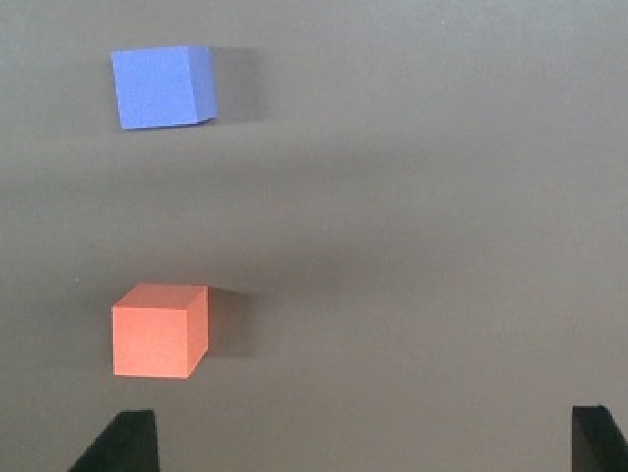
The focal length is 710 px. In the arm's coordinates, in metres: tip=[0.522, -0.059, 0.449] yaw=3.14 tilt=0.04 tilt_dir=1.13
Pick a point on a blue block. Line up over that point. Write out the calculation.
Blue block: at (162, 81)
Spot straight below the gripper: (402, 157)
Offset right in the image ≈ -0.180 m
Offset up in the image ≈ 0.070 m
Image right, in the arm's axes = (cos(yaw), sin(yaw)) = (cos(3.14), sin(3.14)) = (-1.000, 0.002)
Image up, in the arm's axes = (-sin(yaw), cos(yaw)) = (-0.002, -1.000)
Move = offset right * image right + offset up * image up = -0.180 * (-1.000, 0.002) + 0.070 * (-0.002, -1.000) = (0.180, -0.070) m
Target = tip + move = (0.522, -0.059) + (0.180, -0.070) = (0.702, -0.129) m
Length of the move = sqrt(0.180^2 + (-0.070)^2) = 0.193 m
Lined up before the move (within 0.02 m)? 0.193 >= 0.02, so no
